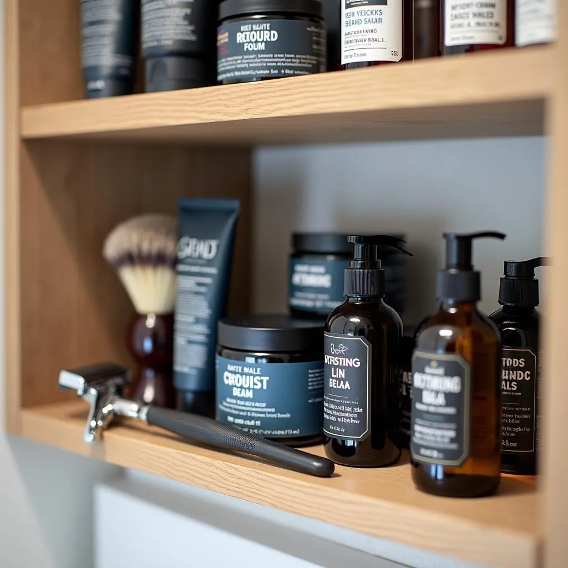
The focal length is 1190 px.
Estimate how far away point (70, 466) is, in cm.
85.8
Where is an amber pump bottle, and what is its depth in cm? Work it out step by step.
Position in the image: (457, 384)
Edges: (453, 496), (460, 234)
Span in the image = sqrt((460 - 453)^2 + (496 - 234)^2) = 262 px
Real span: about 13.2 cm
Depth = focal length * real span / span in the image = 1190 * 13.2 / 262 = 60.0 cm
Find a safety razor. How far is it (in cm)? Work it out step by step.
Position in the image: (175, 422)
Edges: (59, 381), (331, 472)
Span in the image = sqrt((331 - 59)^2 + (472 - 381)^2) = 287 px
Real span: about 17.3 cm
Depth = focal length * real span / span in the image = 1190 * 17.3 / 287 = 71.7 cm
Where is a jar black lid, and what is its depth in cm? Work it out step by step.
Position in the image: (270, 334)
Edges: (219, 331), (323, 335)
Span in the image = sqrt((323 - 219)^2 + (335 - 331)^2) = 104 px
Real span: about 6.0 cm
Depth = focal length * real span / span in the image = 1190 * 6.0 / 104 = 68.7 cm
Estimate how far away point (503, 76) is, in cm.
55.5
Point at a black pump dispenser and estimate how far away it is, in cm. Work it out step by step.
Position in the image: (364, 362)
Edges: (359, 466), (369, 236)
Span in the image = sqrt((369 - 359)^2 + (466 - 236)^2) = 230 px
Real span: about 12.6 cm
Depth = focal length * real span / span in the image = 1190 * 12.6 / 230 = 65.2 cm
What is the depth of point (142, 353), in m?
0.798
